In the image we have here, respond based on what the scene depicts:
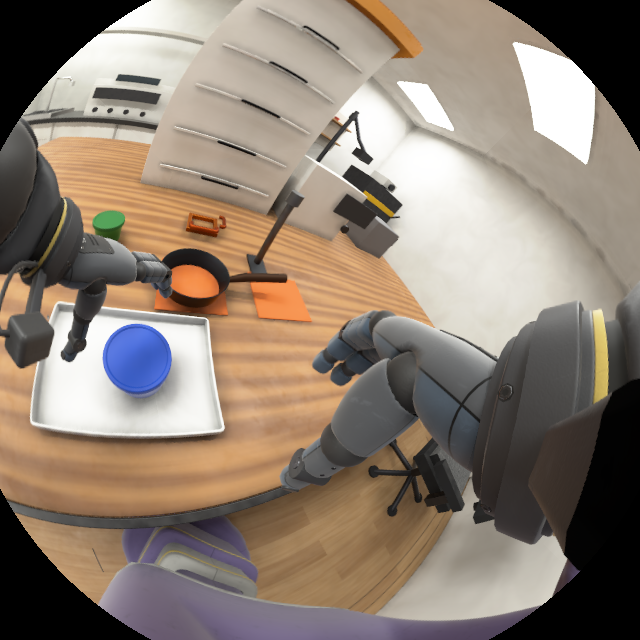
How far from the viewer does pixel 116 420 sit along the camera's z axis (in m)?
0.17

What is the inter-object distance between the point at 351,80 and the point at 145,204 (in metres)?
0.82

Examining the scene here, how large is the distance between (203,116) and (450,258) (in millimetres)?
2934

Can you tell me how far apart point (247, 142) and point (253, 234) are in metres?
0.35

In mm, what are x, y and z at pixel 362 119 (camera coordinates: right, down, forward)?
(692, -3263, 2436)

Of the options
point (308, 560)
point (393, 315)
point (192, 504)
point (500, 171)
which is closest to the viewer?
point (393, 315)

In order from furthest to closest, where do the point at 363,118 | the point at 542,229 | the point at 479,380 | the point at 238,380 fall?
the point at 363,118, the point at 542,229, the point at 238,380, the point at 479,380

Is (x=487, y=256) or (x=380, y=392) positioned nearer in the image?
(x=380, y=392)

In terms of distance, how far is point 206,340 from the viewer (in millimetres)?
341

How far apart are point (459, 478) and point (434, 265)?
2533 mm

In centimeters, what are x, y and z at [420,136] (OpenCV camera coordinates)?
(179.3, -327.5, 261.6)

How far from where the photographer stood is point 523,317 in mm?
1716

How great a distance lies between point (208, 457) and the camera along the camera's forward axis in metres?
0.23

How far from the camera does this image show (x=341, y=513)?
999mm

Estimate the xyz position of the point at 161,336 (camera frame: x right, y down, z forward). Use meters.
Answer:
(-0.217, 0.023, 0.244)

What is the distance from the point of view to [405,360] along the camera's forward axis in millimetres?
69

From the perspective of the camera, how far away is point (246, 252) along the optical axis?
0.59 metres

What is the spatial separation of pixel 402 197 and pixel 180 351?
372.5cm

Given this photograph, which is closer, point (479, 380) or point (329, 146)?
point (479, 380)

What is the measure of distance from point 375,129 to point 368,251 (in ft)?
10.31

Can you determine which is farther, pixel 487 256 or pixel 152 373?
pixel 487 256

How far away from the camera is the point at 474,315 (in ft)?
7.21

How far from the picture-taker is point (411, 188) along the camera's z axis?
2856 mm
